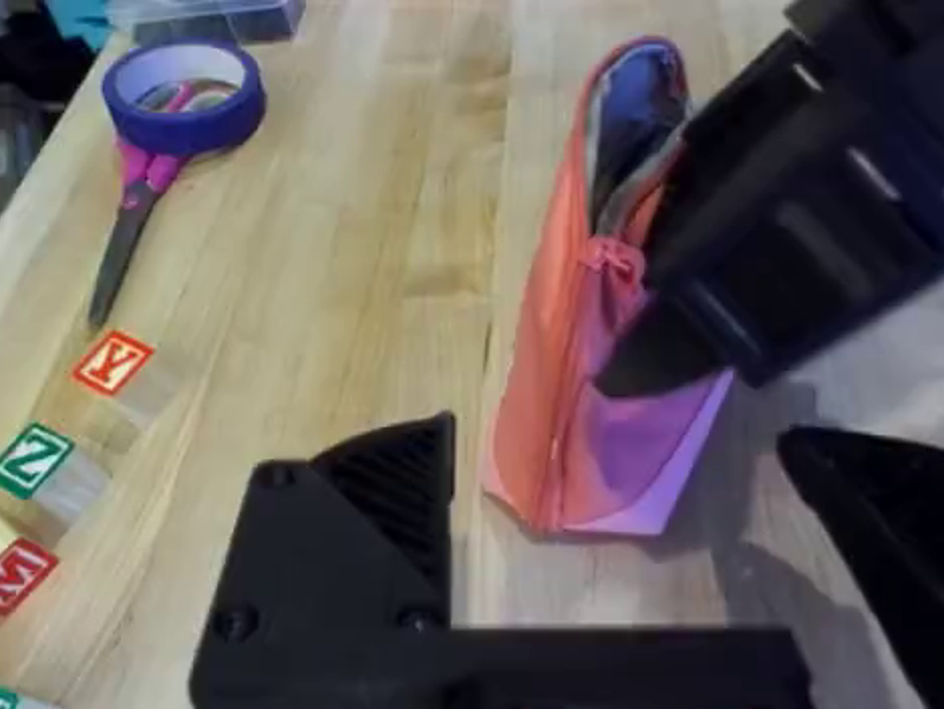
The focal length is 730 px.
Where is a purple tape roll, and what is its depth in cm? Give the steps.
Position in the image: (182, 133)
Edges: (109, 108), (263, 89)
Size in pixels = sqrt((263 - 109)**2 + (108 - 89)**2) = 155 px
Real size ~ 9.3 cm
Depth = focal length * real size / size in pixels = 730 * 9.3 / 155 = 43.8 cm
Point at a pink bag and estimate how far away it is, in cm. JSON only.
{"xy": [590, 454], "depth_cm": 25.6}
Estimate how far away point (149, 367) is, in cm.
34.4
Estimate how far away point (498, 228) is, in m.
0.401
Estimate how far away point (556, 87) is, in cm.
46.4
